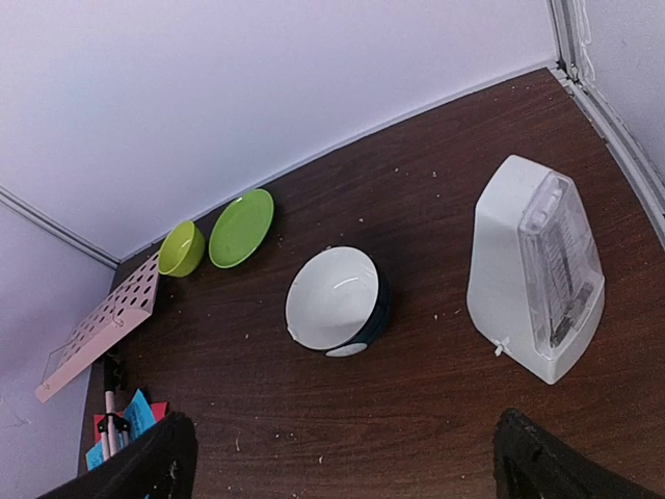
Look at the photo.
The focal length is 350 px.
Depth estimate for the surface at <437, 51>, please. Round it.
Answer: approximately 44 cm
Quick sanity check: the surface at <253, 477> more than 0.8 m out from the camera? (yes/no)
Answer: no
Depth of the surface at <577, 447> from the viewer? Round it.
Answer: approximately 21 cm
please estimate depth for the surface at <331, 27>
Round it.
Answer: approximately 42 cm
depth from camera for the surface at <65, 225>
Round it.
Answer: approximately 77 cm
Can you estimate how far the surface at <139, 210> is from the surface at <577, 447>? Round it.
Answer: approximately 88 cm
